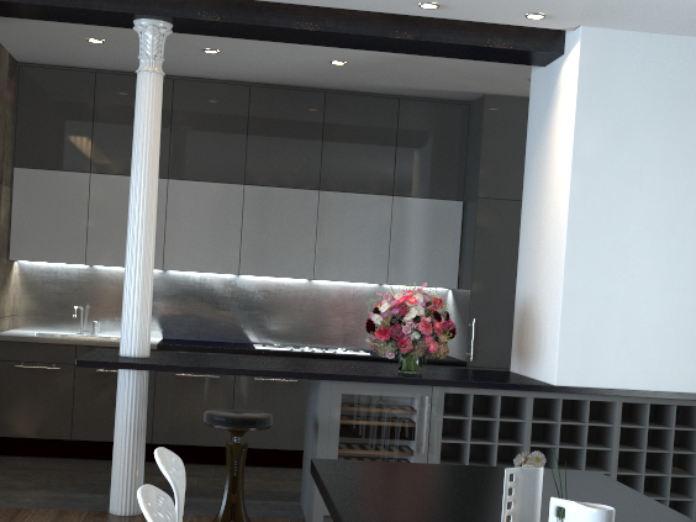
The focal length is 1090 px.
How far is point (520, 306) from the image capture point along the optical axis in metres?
7.14

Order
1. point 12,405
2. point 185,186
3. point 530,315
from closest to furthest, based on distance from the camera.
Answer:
1. point 530,315
2. point 12,405
3. point 185,186

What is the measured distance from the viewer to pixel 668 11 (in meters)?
5.91

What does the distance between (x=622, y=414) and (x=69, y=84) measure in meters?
4.89

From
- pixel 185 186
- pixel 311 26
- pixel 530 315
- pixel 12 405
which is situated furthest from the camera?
pixel 185 186

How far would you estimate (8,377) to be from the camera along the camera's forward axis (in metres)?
8.12

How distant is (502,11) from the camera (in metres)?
6.14

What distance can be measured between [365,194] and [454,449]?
9.53ft

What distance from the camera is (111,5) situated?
6304 millimetres

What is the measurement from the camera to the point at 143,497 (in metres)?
2.90

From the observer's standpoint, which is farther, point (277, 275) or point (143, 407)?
point (277, 275)

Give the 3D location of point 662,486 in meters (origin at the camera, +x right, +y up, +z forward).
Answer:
(1.89, -1.36, 6.49)

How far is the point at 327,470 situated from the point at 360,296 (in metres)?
5.18

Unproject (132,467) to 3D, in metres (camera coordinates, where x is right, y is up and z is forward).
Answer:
(-1.27, -1.21, 6.39)

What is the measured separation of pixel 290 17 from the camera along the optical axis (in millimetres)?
6420

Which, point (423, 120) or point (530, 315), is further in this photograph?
point (423, 120)

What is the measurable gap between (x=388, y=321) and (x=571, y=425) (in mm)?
1315

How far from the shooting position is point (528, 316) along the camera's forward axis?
6.92 m

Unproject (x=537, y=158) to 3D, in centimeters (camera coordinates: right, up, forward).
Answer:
(120, 65, 700)

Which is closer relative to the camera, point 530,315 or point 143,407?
point 143,407

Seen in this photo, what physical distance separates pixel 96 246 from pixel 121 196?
0.43 m

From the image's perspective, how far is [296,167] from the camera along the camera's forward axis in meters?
8.81

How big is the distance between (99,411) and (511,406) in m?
3.29
